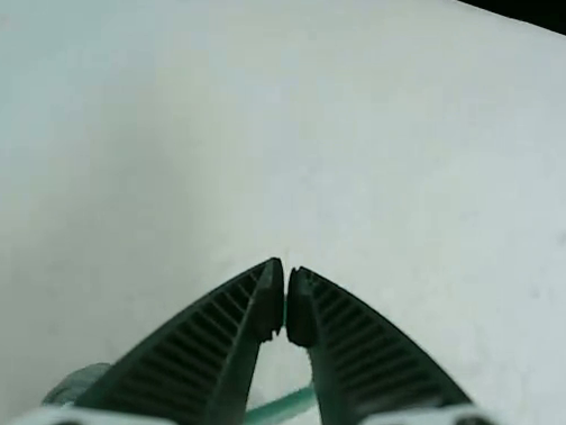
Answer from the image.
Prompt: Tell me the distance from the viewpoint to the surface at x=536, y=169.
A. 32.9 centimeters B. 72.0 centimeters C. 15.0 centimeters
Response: A.

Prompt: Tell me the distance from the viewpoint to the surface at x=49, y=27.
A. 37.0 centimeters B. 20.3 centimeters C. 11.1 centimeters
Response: A.

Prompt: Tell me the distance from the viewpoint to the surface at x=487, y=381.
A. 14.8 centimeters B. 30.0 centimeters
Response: B.

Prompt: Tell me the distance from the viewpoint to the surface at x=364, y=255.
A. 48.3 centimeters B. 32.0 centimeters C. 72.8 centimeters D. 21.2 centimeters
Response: B.

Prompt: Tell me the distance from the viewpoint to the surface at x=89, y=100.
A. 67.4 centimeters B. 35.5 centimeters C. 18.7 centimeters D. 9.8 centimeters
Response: B.

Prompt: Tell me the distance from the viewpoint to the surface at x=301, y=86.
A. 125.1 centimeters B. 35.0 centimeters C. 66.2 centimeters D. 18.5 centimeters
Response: B.

